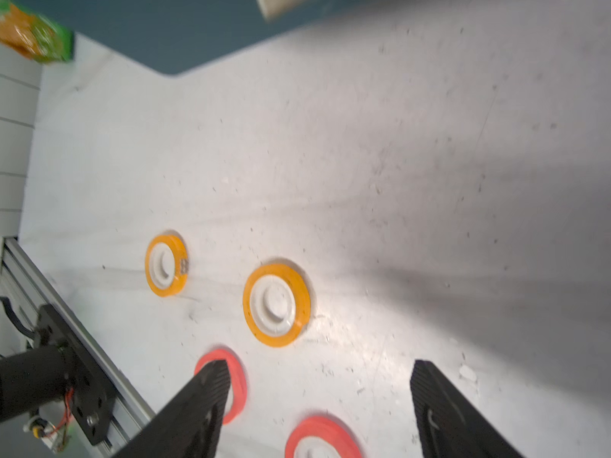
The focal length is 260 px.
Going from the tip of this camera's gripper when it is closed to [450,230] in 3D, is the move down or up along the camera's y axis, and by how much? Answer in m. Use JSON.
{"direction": "up", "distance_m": 0.050}

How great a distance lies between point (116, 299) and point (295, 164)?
0.864ft

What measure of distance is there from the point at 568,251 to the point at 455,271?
0.152ft

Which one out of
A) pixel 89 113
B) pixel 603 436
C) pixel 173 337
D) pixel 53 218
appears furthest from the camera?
pixel 53 218

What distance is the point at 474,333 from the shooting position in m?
0.125

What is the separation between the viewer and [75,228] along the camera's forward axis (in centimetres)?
35.8

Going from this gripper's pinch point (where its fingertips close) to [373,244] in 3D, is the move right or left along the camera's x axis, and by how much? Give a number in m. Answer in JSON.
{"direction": "right", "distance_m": 0.035}

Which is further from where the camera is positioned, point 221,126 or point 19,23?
point 19,23

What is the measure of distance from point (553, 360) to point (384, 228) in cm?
9.6

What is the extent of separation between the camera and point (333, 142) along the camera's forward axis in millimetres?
168

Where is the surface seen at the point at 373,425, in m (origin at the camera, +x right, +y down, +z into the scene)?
(0.041, 0.110, 0.151)

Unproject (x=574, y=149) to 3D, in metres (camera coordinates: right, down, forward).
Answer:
(0.121, -0.033, 0.107)

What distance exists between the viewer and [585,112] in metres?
0.105

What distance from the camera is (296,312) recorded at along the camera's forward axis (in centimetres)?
17.1

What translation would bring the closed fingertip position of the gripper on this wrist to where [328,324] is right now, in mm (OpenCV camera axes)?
(9, 8, 73)

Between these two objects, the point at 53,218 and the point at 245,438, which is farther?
the point at 53,218

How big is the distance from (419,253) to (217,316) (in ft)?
0.551

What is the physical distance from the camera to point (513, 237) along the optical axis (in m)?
0.118

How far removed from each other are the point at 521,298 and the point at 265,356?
0.164 metres

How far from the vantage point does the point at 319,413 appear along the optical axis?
170mm

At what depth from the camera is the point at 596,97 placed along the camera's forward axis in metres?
0.104

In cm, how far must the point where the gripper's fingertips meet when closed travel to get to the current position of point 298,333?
7.7

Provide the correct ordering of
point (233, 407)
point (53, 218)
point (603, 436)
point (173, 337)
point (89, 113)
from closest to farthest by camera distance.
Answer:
point (603, 436) → point (233, 407) → point (173, 337) → point (89, 113) → point (53, 218)

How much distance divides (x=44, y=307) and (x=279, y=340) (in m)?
0.368

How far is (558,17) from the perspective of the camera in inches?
4.36

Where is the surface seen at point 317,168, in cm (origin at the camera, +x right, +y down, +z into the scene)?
(0.9, -3.8, 17.4)

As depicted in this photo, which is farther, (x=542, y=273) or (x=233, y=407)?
(x=233, y=407)
